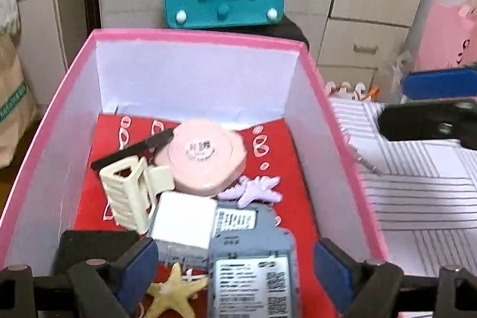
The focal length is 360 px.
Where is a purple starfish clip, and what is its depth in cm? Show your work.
Pixel: (250, 189)
Endpoints: (219, 194), (274, 189)
Apparent span = sqrt((274 - 219)^2 + (194 - 189)^2) = 55 px
Actual span ≈ 4.6 cm
Depth = focal length * actual span / apparent span = 360 * 4.6 / 55 = 30.1 cm
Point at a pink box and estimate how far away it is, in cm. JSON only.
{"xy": [343, 182], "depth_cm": 23.0}
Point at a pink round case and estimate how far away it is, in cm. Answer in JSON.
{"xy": [206, 158], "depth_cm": 30.5}
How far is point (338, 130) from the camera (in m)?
0.243
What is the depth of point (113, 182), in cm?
25.5
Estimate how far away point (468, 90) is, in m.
0.181
